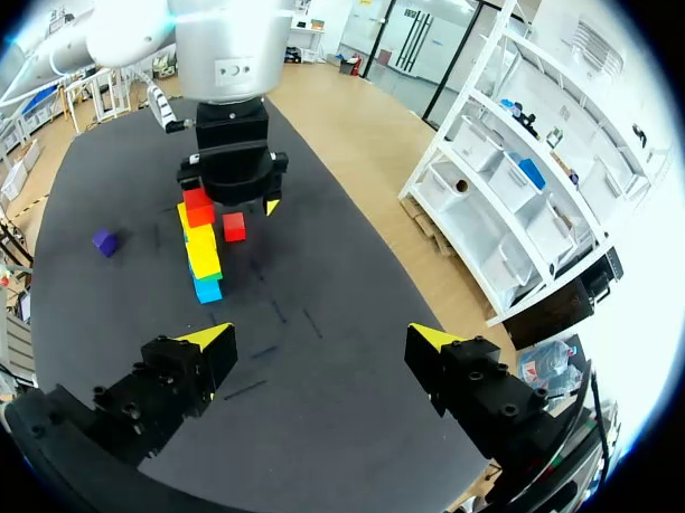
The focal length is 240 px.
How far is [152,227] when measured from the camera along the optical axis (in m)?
0.285

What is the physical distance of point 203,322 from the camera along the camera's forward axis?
0.253 m

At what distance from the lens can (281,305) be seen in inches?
11.83

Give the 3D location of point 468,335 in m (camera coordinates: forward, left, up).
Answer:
(1.224, -0.759, -0.483)

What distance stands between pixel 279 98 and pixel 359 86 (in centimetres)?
146.9

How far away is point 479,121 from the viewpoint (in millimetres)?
1090

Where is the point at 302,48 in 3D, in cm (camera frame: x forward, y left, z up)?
(246.9, 54.4, 309.8)

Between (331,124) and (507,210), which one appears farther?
(331,124)

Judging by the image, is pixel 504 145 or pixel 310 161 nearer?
pixel 310 161

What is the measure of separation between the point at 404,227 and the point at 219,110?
1452 mm

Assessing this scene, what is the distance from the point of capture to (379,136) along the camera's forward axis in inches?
81.13

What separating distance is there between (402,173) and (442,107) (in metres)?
1.631

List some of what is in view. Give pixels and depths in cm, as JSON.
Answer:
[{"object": "loose red cube", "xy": [234, 226], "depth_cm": 30.7}]

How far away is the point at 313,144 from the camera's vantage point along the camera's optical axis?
1.688 m

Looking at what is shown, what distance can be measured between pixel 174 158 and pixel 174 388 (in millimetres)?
501

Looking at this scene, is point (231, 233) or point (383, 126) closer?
point (231, 233)

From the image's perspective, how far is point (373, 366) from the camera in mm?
294

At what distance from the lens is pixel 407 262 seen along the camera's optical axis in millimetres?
1370
